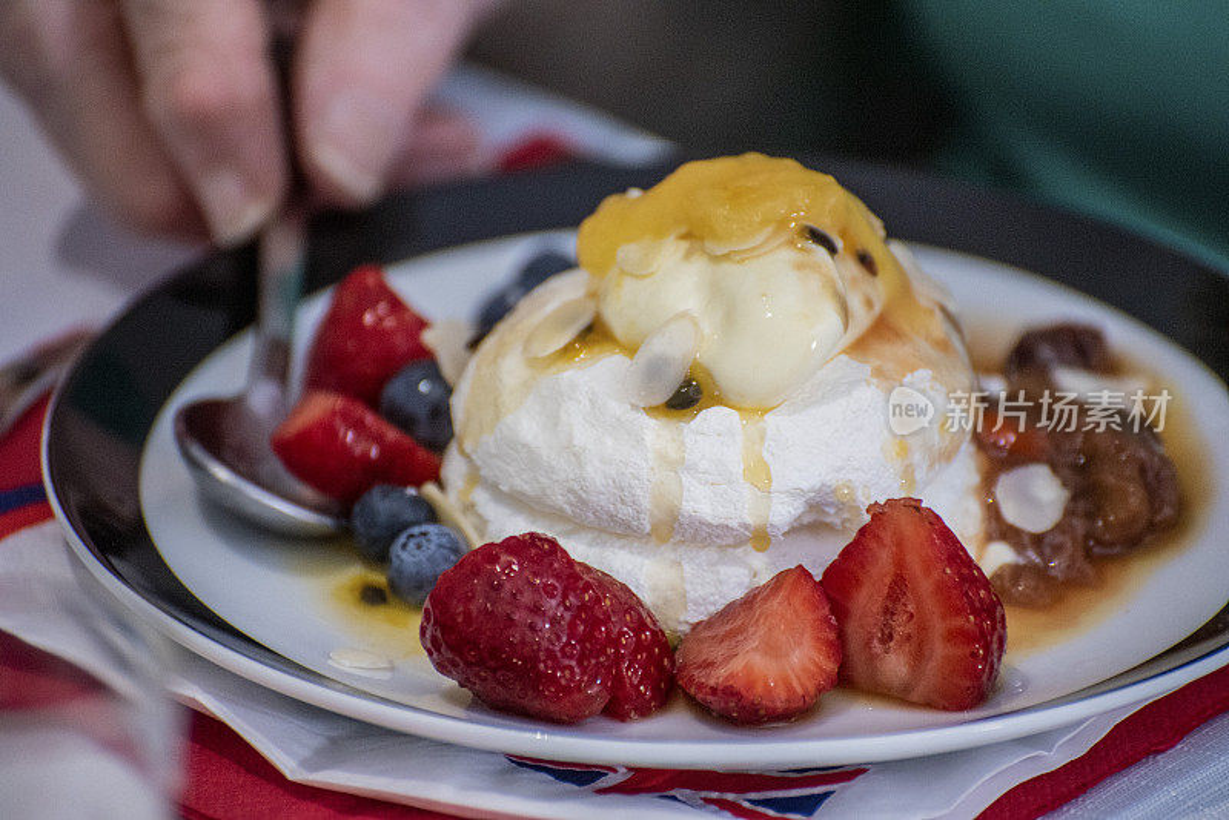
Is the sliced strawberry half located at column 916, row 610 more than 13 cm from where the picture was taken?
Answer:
yes
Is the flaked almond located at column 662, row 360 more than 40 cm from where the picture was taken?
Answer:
no
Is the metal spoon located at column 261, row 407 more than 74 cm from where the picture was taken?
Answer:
no
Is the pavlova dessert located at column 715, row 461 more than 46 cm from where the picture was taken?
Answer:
no
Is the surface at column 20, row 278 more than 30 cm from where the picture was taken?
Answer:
yes
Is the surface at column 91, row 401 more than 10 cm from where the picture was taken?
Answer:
yes
